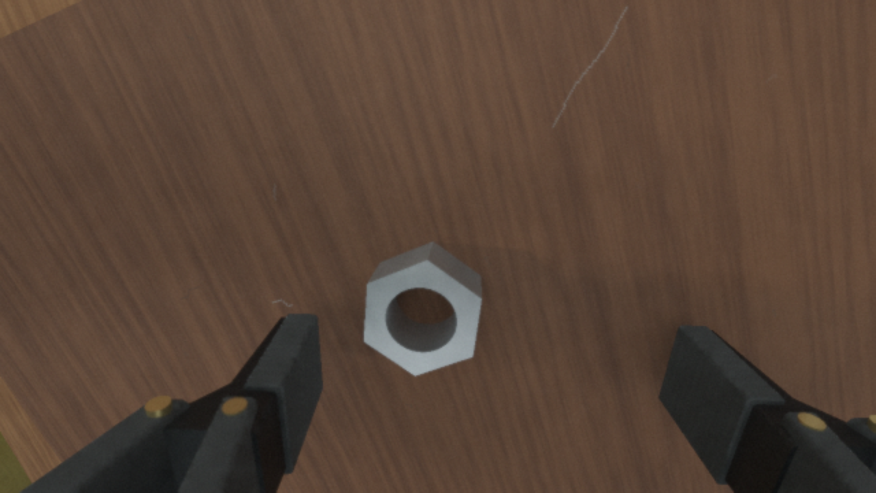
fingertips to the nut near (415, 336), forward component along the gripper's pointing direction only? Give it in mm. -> The nut near (415, 336) is 7 mm ahead.
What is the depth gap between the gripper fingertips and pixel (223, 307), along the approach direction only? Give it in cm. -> 2.2 cm from the fingertips.
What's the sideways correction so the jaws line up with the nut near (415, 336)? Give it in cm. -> Just about 2.4 cm to the left.
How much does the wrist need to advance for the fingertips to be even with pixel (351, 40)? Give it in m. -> Roughly 0.022 m ahead of the tips.
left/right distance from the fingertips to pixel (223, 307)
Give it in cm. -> I'd say 9.0 cm to the left.
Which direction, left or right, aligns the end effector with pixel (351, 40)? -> It's left for pixel (351, 40).
